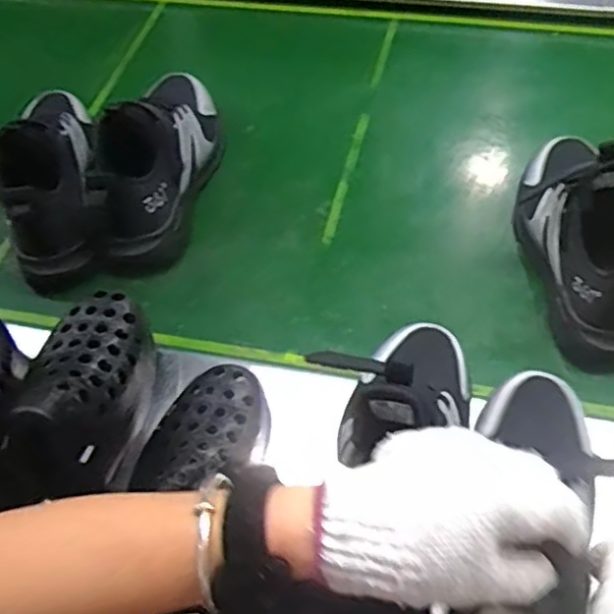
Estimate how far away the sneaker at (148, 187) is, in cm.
68.2
